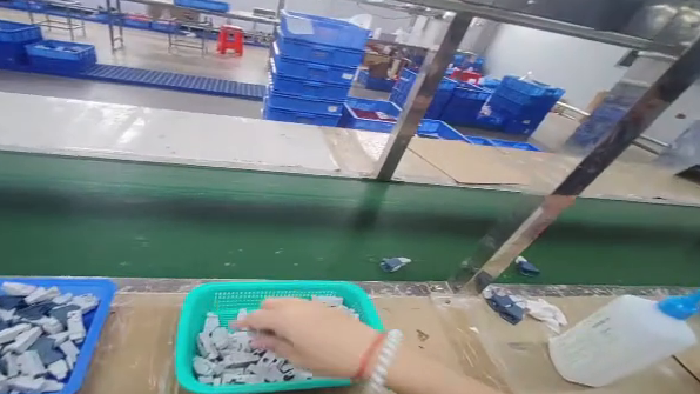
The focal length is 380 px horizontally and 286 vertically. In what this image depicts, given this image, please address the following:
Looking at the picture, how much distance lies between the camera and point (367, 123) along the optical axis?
7.361 ft

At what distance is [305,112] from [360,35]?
1.806ft

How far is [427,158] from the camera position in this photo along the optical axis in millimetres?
1190

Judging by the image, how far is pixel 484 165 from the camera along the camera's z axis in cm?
113.3

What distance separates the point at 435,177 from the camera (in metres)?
1.059

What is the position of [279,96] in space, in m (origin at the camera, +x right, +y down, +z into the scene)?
(-0.401, -0.736, 2.098)

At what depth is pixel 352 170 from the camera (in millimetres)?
947

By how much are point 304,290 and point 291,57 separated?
178.9 centimetres

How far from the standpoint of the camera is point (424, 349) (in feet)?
1.533

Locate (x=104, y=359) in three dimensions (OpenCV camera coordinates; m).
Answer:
(-0.254, 0.221, 0.348)

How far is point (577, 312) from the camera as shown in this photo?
616mm

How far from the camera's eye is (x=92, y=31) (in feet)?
15.804

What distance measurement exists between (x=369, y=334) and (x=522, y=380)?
300 mm

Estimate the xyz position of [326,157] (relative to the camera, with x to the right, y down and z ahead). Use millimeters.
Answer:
(-65, -137, 990)

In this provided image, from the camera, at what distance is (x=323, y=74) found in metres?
1.955

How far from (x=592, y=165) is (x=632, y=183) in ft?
3.718
